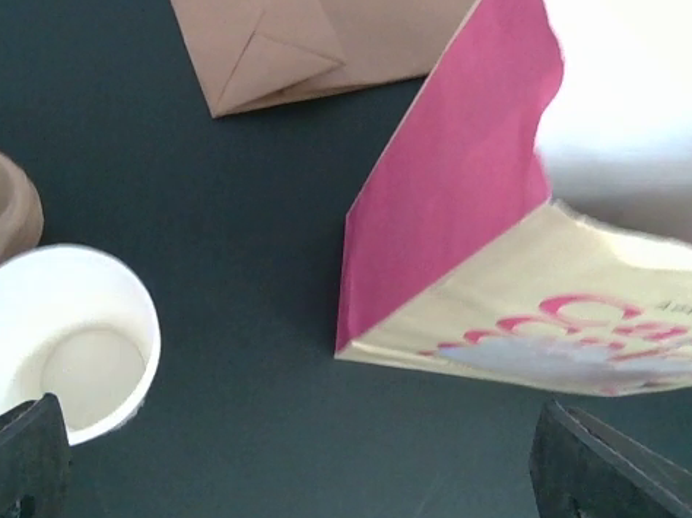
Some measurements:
If only the right half of the picture were blacked out, would the takeout coffee cup at <60, 321> be mostly blacked out too? no
Which side of the takeout coffee cup at <60, 321> is its far side from the gripper, left or right, as the camera sees it? left
